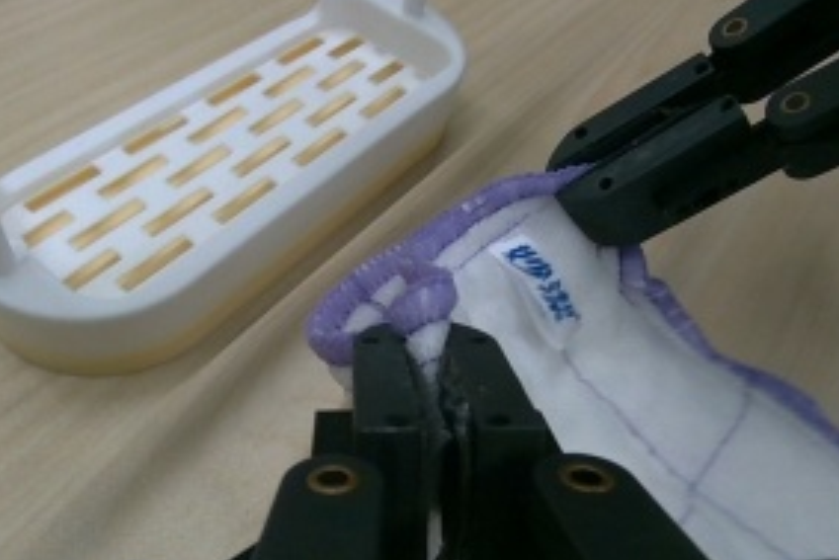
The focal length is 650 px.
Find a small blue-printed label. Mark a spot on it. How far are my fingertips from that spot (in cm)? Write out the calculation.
Where the fingertips would meet: pixel (422, 372), depth ≈ 11.4 cm
Small blue-printed label: pixel (517, 253), depth ≈ 12.7 cm
Forward = object depth − fingertip depth = 12.7 − 11.4 = 1.3 cm
Right of the fingertips ≈ 2.0 cm
Down from the fingertips ≈ -2.2 cm
Total distance = √(forward² + right² + down²) = √(1.3² + 2.0² + (-2.2)²) = 3.2 cm
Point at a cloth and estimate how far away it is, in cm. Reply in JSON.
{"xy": [781, 493], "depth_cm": 14.2}
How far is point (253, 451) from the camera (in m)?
0.149
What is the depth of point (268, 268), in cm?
16.8
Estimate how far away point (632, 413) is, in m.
0.144
